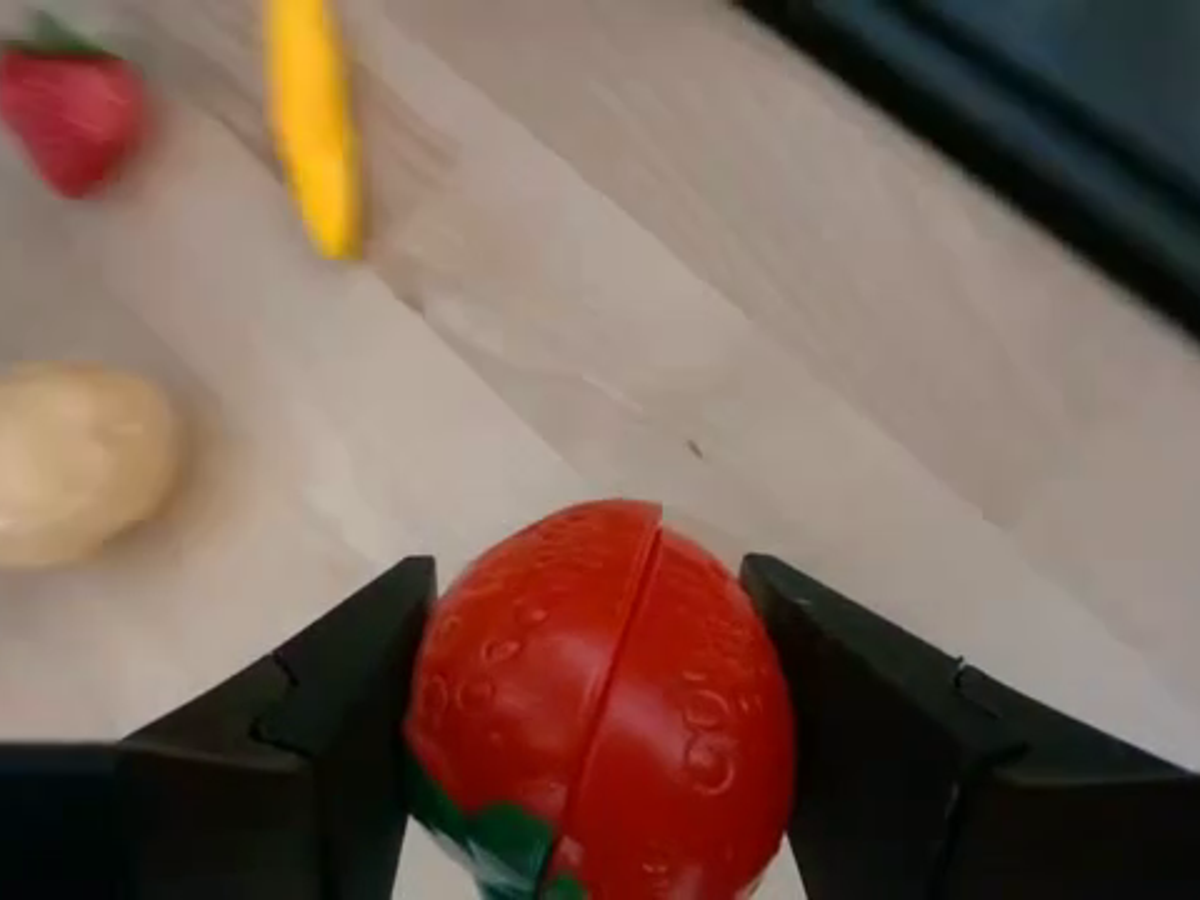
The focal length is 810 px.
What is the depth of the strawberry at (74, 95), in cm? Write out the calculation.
Physical span ~ 2.9 cm
Opposite edges: (19, 136), (124, 60)
Apparent span = sqrt((124 - 19)**2 + (136 - 60)**2) = 130 px
Depth = focal length * physical span / apparent span = 810 * 2.9 / 130 = 18.1 cm
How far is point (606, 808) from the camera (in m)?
0.070
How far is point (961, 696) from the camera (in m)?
0.067
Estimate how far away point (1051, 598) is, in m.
0.148
